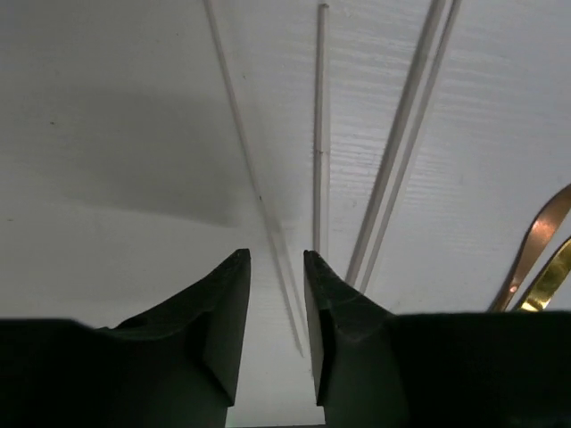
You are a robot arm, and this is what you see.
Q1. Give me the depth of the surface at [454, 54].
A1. 12.2 centimetres

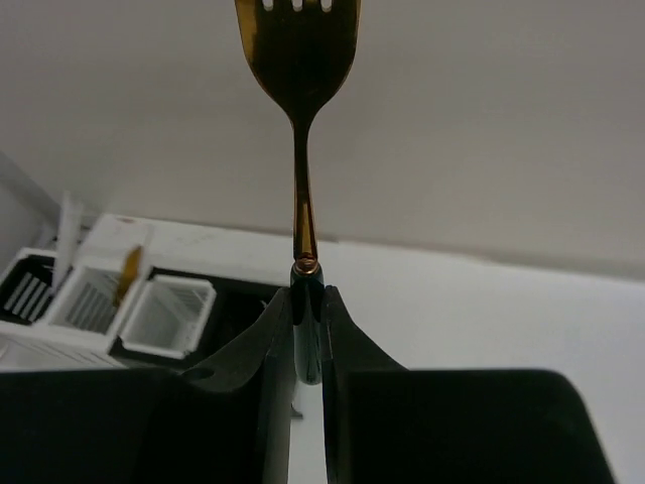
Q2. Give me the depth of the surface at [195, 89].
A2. 42.6 centimetres

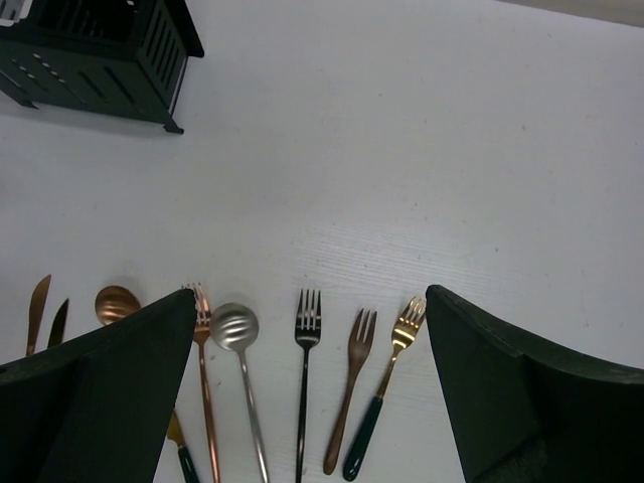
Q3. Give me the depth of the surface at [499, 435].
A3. 8.7 centimetres

